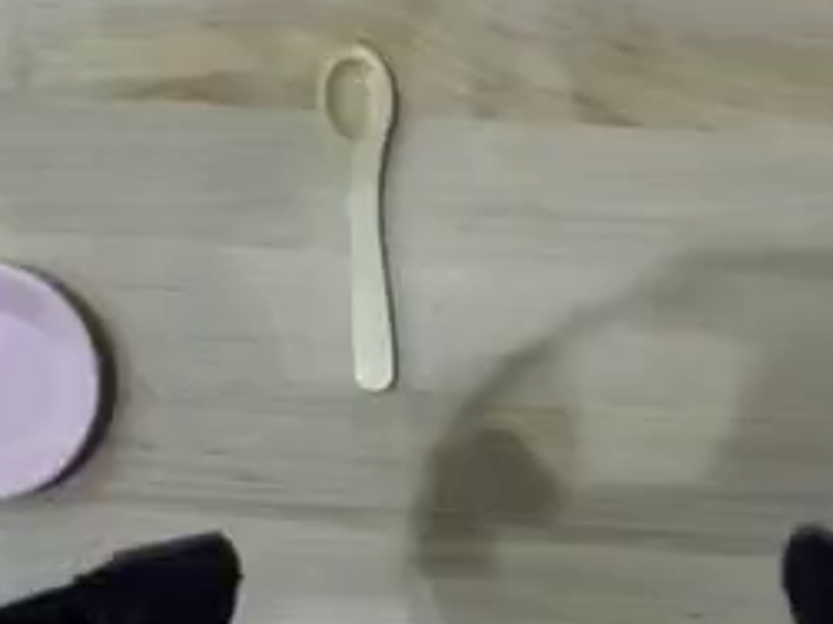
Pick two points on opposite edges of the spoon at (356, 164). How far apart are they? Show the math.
True size ~ 10.9 cm
Edge pixels: (356, 44), (356, 383)
Apparent size = 383 - 44 = 339 px
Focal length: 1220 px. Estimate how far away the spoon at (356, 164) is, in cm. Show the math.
Distance = focal length * true size / apparent size = 1220 * 10.9 / 339 = 39.2 cm
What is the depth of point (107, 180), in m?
0.405
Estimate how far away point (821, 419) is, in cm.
39.4
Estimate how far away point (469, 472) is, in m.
0.404
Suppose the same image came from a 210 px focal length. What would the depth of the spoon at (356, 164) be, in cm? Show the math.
Distance = focal length * true size / apparent size = 210 * 10.9 / 339 = 6.8 cm
